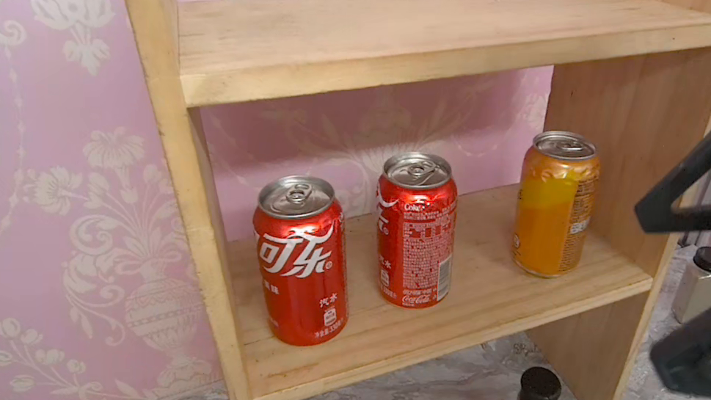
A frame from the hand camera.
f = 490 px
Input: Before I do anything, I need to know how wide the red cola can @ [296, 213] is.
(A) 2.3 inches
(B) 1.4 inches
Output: A
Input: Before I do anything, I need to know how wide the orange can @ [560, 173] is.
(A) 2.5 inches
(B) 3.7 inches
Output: A
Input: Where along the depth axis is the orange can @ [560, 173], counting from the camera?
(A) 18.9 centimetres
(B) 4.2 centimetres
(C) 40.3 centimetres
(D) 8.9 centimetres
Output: C
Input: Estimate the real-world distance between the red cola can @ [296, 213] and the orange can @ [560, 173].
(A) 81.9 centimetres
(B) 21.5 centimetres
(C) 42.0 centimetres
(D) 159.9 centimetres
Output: B
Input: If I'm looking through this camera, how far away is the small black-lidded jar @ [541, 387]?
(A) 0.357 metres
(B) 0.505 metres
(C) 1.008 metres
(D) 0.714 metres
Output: B
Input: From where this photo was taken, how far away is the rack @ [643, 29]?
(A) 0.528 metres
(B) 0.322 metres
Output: B
